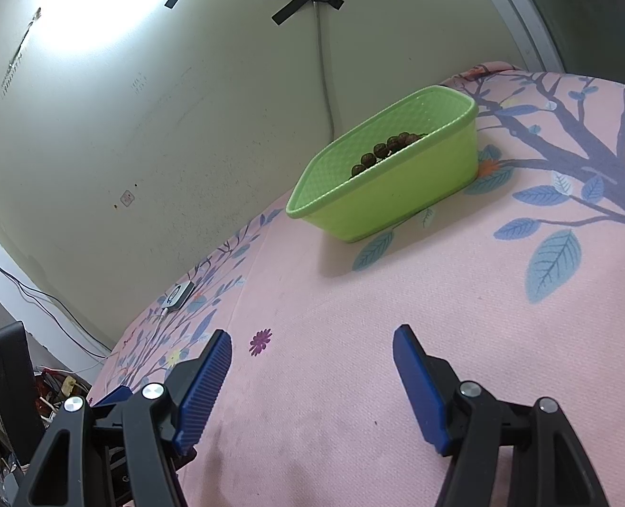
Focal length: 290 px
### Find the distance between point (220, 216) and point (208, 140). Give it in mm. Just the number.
143

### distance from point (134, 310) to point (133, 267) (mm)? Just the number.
151

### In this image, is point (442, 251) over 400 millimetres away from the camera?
No

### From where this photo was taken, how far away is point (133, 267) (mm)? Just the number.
585

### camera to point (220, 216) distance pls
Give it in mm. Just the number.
516

